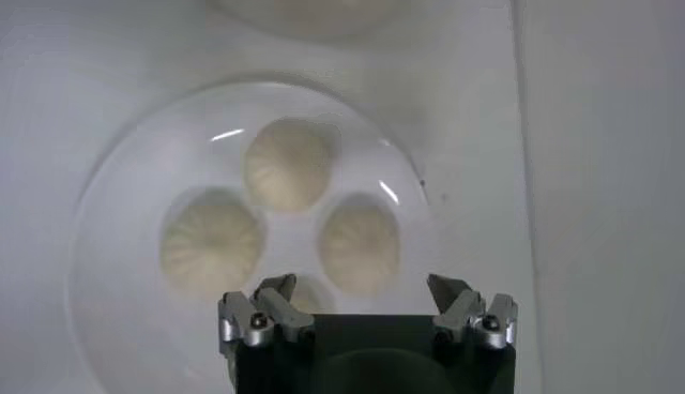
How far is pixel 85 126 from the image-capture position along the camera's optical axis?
288 mm

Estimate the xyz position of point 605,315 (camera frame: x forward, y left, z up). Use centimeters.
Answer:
(40.1, -29.9, -13.5)

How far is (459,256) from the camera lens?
0.37 meters

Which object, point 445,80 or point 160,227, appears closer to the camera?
point 160,227

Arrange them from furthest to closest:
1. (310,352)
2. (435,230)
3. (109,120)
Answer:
(435,230) > (109,120) > (310,352)

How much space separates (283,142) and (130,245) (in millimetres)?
154

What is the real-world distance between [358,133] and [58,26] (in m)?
0.27

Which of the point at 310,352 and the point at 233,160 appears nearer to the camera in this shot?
the point at 310,352

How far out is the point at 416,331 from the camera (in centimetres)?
15.5

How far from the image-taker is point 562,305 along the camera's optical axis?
39.4 cm

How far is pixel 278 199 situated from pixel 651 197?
457 mm

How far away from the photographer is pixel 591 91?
1.387ft

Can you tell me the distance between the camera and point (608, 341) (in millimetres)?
398

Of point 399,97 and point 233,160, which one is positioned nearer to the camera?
point 233,160

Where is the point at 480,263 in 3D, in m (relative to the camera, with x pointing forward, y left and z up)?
(0.372, -0.142, -0.069)

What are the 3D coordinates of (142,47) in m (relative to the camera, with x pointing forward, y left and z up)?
(0.304, 0.178, 0.132)

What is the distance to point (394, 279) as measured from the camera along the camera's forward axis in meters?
0.35

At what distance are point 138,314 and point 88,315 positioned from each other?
36 millimetres

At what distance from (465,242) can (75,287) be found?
35.4cm

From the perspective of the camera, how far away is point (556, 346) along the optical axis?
0.39 meters

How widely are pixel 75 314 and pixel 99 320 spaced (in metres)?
0.02

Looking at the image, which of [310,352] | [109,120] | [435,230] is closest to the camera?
[310,352]

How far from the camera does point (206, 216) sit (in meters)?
0.30
